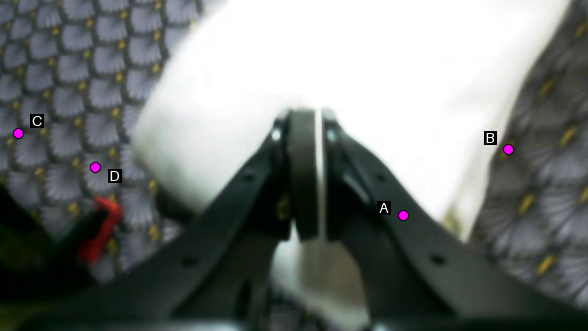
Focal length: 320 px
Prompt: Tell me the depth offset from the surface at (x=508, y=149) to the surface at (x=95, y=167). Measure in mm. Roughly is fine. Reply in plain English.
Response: The difference in camera distance, the surface at (x=95, y=167) minus the surface at (x=508, y=149), is 56 mm.

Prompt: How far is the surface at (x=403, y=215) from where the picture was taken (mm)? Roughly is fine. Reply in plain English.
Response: In camera coordinates, the surface at (x=403, y=215) has a depth of 69 mm.

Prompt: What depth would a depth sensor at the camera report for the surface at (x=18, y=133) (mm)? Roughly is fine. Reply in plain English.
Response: The distance between the lens and the surface at (x=18, y=133) is 230 mm.

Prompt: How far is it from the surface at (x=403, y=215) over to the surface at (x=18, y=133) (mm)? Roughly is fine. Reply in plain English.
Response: Going straight from the surface at (x=403, y=215) to the surface at (x=18, y=133) covers 271 mm.

